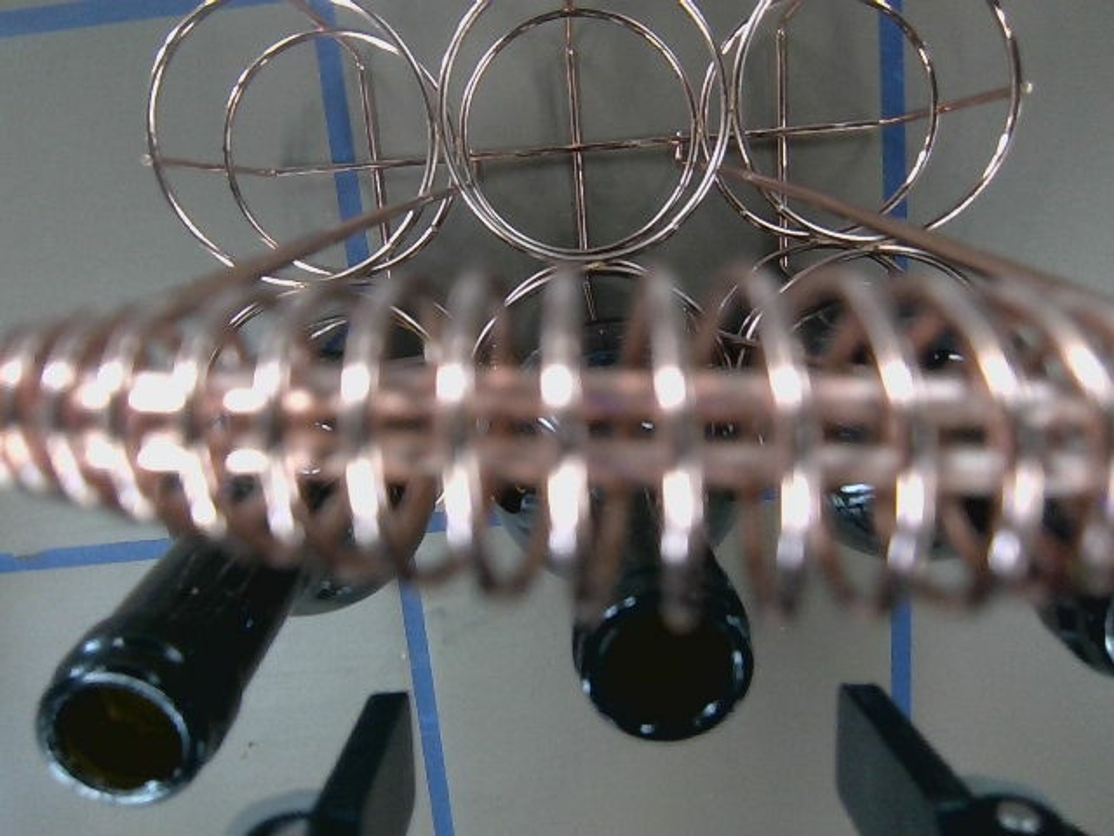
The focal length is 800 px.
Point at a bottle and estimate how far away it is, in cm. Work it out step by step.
Pixel: (141, 704)
Endpoints: (91, 630), (238, 707)
Size in the image = sqrt((238 - 91)^2 + (707 - 630)^2) = 166 px
Physical size ≈ 2.6 cm
Distance from the camera = focal length * physical size / size in the image = 800 * 2.6 / 166 = 12.5 cm
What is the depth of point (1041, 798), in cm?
41.1
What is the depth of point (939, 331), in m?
0.18
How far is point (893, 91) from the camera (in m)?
0.34
